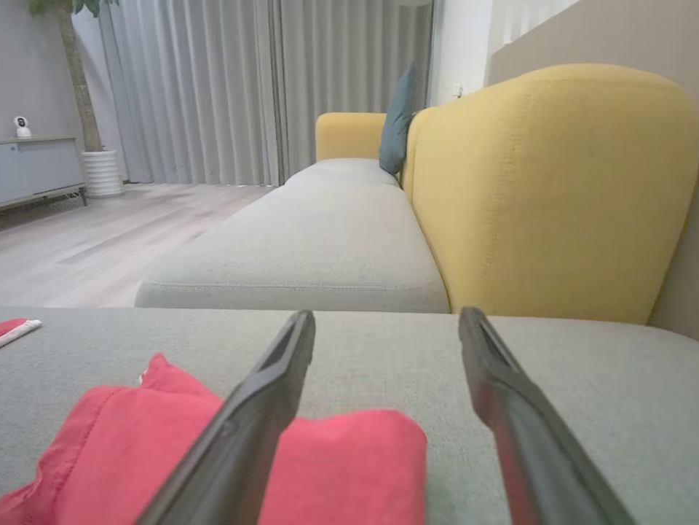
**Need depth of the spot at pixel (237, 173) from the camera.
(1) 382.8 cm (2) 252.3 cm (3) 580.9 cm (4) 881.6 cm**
(1) 382.8 cm

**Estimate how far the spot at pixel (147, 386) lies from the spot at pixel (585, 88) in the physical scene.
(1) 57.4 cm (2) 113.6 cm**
(1) 57.4 cm

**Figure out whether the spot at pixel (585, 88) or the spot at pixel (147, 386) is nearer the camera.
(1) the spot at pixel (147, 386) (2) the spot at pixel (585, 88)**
(1) the spot at pixel (147, 386)

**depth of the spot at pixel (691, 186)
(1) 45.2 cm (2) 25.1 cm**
(1) 45.2 cm

